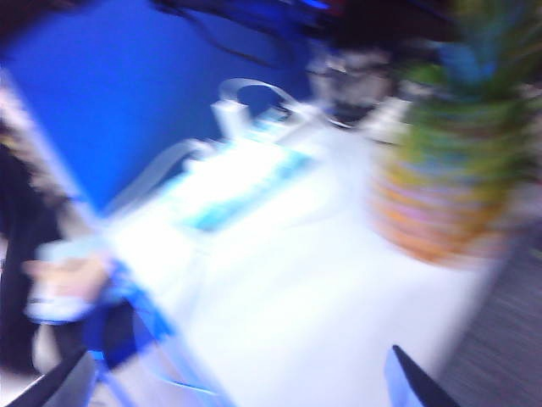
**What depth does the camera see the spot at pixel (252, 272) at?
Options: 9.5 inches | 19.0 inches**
19.0 inches

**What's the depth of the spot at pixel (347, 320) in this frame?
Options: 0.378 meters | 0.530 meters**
0.378 meters

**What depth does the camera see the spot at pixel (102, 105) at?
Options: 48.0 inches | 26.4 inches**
26.4 inches

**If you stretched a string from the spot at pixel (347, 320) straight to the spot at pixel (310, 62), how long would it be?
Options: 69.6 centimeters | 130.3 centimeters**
69.6 centimeters

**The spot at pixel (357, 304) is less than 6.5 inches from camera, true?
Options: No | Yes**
No

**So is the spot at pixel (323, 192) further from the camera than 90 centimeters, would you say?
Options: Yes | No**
No

